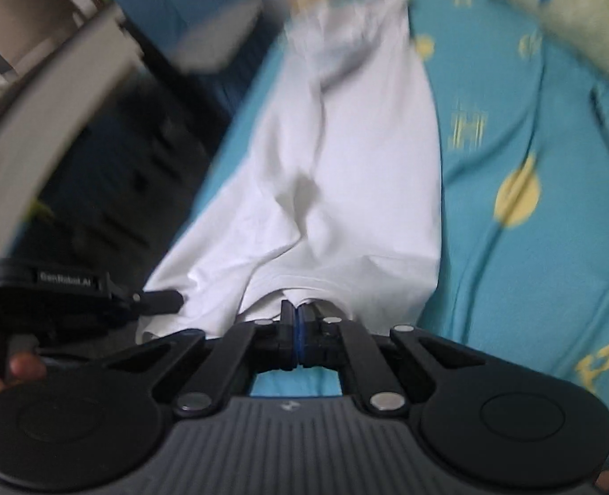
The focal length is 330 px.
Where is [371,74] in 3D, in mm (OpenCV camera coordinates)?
(90, -227, 390)

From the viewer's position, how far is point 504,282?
22.2 cm

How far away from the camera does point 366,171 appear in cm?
33.1

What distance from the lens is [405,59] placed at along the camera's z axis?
0.39m

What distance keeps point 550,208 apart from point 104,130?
1297mm

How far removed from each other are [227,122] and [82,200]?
589 mm

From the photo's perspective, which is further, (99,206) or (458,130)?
(99,206)

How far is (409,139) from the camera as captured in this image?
323mm

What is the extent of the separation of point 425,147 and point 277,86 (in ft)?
0.96

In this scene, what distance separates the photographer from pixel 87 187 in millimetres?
976

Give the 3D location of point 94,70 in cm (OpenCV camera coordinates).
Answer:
(-50.9, -42.5, 59.8)

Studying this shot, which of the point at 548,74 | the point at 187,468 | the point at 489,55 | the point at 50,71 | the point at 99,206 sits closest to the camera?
the point at 187,468

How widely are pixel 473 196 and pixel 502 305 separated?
0.337ft

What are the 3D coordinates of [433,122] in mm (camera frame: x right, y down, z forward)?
(140, -133, 318)

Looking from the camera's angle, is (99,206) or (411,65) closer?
(411,65)

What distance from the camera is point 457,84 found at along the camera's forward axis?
1.128 ft

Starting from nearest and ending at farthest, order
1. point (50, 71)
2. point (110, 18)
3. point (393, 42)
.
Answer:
point (393, 42) < point (50, 71) < point (110, 18)

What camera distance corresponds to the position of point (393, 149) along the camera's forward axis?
328mm

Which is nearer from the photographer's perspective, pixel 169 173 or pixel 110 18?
pixel 110 18

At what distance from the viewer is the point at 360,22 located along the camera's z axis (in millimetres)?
483

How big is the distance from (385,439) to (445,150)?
315 mm

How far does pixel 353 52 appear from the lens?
0.43 m

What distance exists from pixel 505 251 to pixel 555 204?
70 millimetres
